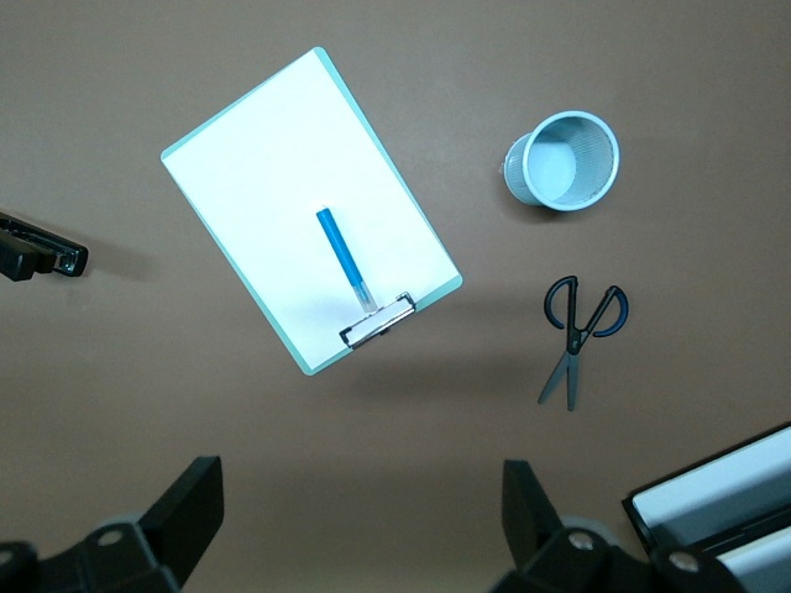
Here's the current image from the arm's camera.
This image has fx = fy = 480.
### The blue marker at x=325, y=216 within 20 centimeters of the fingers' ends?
No

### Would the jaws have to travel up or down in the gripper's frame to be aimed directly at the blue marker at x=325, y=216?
Up

